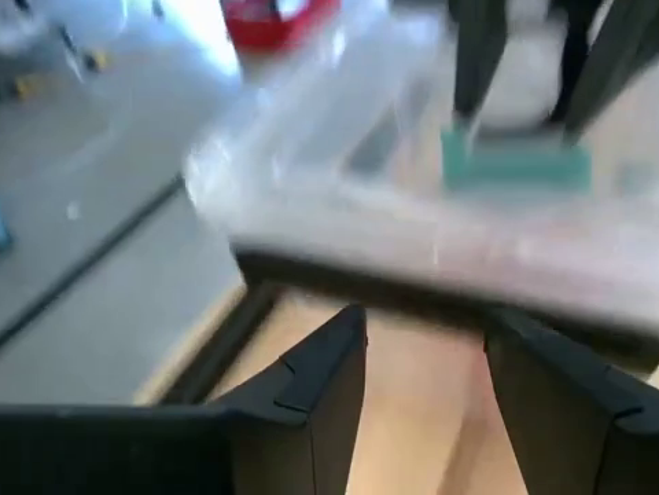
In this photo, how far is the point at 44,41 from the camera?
271.5cm

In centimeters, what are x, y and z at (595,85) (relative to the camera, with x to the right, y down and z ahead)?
(9.9, -6.0, 15.5)

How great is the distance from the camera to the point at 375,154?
0.596 ft

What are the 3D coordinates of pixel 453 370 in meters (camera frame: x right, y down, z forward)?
(0.074, 0.073, 0.256)

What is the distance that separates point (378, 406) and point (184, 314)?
1.062 meters

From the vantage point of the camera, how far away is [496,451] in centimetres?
22.3

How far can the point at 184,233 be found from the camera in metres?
1.453

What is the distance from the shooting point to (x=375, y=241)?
12.6cm

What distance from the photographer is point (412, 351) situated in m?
0.269

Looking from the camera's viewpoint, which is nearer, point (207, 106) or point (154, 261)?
point (154, 261)

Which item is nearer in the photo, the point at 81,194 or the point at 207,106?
the point at 81,194

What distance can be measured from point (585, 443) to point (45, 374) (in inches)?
53.59

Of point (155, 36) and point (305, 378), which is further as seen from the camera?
point (155, 36)

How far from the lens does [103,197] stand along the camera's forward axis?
1.658m

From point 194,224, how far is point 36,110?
4.367 feet

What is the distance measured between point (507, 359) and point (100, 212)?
1.724 meters

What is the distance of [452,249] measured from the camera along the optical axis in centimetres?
12.0
